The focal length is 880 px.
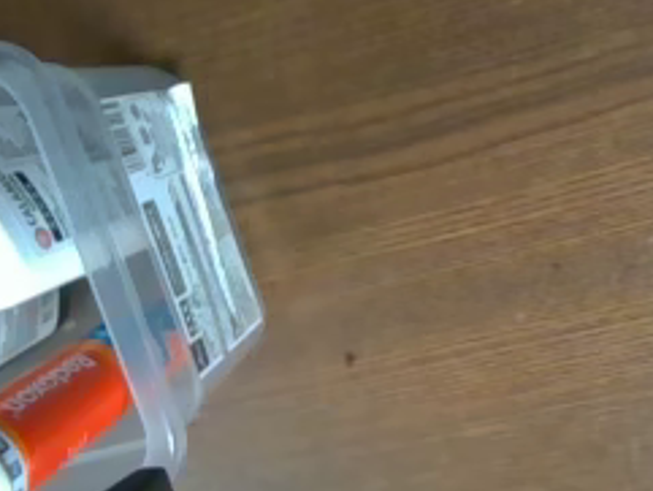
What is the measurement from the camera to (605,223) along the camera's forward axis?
0.985ft

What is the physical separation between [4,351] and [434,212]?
0.485 ft

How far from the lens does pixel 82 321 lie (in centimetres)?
36.0

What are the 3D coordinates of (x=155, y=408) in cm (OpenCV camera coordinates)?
(-4.4, 4.4, 25.5)

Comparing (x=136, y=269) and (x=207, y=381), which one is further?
(x=207, y=381)

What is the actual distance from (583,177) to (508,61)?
0.160 ft

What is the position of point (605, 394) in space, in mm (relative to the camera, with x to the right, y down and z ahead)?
(103, 56, 316)

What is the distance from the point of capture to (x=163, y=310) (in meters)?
0.274

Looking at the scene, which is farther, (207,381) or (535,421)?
(535,421)

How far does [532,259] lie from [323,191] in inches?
3.18

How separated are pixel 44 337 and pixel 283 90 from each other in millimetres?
121

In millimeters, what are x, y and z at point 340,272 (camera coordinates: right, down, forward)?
(7, 10, 337)

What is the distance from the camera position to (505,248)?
1.031 ft

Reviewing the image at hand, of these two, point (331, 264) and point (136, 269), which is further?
point (331, 264)

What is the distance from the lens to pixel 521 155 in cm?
30.4

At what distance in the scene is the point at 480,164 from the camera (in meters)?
0.310

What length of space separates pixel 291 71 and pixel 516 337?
0.127 m

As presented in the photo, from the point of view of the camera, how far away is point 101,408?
0.269m

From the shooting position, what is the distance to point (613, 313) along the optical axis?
307mm

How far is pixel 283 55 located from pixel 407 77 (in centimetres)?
4.6

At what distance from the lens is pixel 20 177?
265 mm

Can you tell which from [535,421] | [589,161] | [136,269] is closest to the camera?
[136,269]

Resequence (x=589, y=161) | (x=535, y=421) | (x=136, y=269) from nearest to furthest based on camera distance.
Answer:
(x=136, y=269) → (x=589, y=161) → (x=535, y=421)
